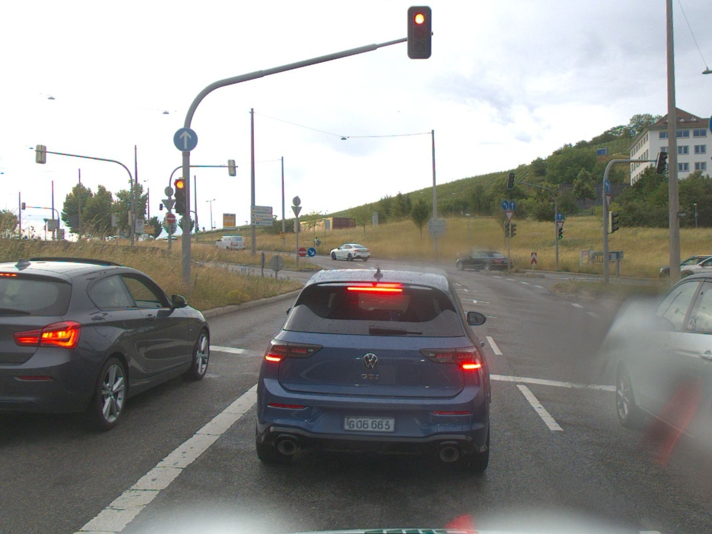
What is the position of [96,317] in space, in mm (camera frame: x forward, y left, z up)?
(5998, 2133, -394)

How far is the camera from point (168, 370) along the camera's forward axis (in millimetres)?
7957

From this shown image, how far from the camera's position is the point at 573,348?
44.7 ft

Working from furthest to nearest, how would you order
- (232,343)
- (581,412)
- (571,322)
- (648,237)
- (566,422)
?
1. (648,237)
2. (571,322)
3. (232,343)
4. (581,412)
5. (566,422)

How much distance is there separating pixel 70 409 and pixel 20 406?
0.38 meters

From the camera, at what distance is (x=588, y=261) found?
49.8 metres

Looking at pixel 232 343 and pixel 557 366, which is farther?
pixel 232 343

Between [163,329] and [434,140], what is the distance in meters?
62.1

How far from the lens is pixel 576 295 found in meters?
26.2

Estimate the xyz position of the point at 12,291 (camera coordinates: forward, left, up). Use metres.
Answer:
(5.83, 2.73, -0.19)

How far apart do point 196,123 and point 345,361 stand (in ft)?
47.4

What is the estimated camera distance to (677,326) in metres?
6.39

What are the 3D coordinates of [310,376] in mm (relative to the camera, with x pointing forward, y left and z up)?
(4892, 305, -706)

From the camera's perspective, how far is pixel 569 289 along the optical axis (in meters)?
28.0

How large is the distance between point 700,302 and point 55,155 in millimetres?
40918

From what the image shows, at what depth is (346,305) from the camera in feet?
16.7

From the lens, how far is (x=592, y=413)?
24.7 ft

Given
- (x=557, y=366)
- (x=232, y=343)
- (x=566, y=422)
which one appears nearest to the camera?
(x=566, y=422)

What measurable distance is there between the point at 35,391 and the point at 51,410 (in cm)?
22

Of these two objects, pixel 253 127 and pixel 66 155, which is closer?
pixel 66 155

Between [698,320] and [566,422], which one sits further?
[566,422]

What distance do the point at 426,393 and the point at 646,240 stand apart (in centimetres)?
6848

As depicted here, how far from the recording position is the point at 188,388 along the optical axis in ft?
27.9
